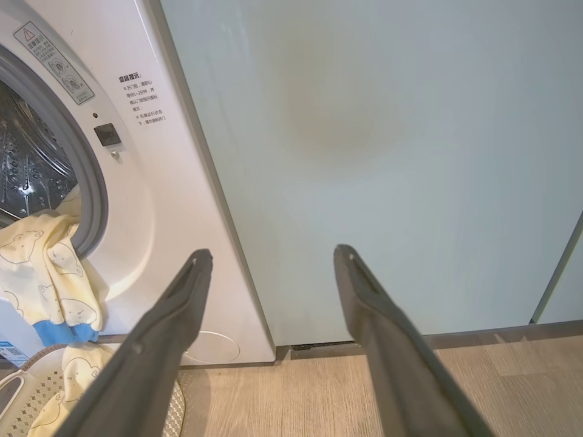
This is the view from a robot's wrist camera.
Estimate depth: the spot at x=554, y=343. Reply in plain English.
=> The depth of the spot at x=554, y=343 is 53.3 cm.
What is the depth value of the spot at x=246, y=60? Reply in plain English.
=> From the viewpoint of this photo, the spot at x=246, y=60 is 25.6 cm away.
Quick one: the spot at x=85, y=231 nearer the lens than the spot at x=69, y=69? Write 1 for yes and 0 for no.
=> 0
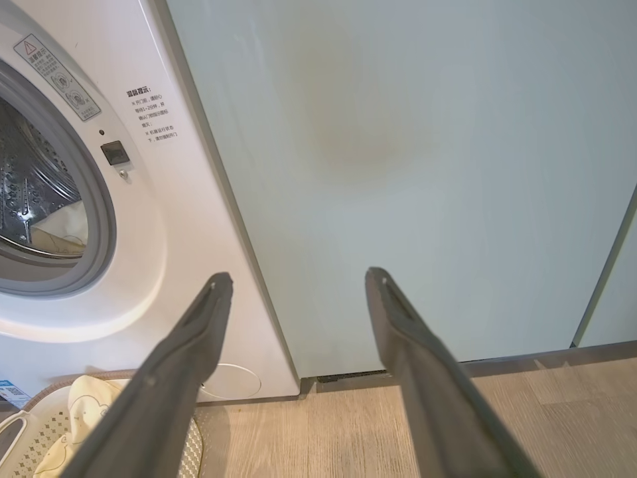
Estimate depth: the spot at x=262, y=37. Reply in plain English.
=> The depth of the spot at x=262, y=37 is 25.2 cm.
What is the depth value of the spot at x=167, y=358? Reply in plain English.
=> From the viewpoint of this photo, the spot at x=167, y=358 is 7.0 cm away.
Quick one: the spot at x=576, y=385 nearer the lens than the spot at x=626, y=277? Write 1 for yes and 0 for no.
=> 0
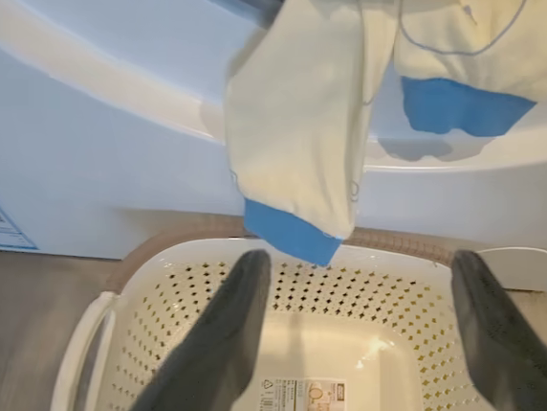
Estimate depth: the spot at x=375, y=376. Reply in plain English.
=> The depth of the spot at x=375, y=376 is 45.7 cm.
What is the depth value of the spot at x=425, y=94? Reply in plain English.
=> From the viewpoint of this photo, the spot at x=425, y=94 is 21.9 cm away.
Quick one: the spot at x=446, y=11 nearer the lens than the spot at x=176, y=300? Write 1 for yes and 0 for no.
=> 1
